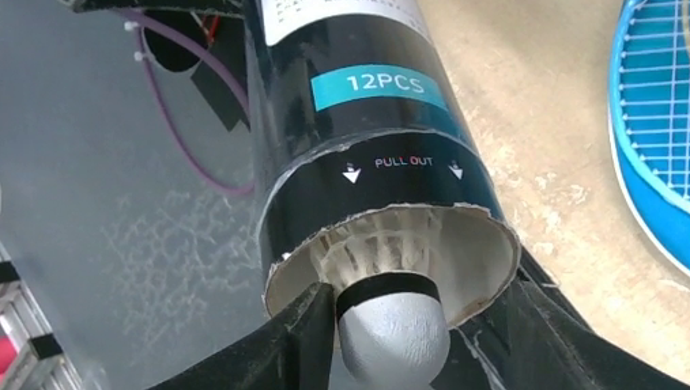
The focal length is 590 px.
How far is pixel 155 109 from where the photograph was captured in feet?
1.925

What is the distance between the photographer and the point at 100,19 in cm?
61.9

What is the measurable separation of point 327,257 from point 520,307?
0.149 ft

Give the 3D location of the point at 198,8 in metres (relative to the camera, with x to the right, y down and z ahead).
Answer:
(-0.063, -0.082, 0.277)

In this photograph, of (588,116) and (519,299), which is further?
(588,116)

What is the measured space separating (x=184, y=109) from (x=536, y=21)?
328mm

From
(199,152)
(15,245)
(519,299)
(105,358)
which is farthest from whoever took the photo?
(15,245)

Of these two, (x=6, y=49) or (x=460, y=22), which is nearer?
(x=460, y=22)

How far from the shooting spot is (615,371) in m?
0.082

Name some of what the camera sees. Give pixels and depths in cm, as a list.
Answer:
- white feather shuttlecock (391, 324): 13.1 cm

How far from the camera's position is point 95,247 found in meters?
0.664

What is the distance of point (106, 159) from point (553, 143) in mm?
457

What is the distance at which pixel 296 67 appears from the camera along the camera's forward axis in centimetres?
16.9

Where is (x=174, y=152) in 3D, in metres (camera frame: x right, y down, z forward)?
(-0.155, -0.038, 0.578)

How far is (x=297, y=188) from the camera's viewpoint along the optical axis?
0.144 metres

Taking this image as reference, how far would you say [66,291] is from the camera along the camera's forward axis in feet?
2.312

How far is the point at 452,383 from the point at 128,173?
0.384 meters

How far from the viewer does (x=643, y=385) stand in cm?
7.6
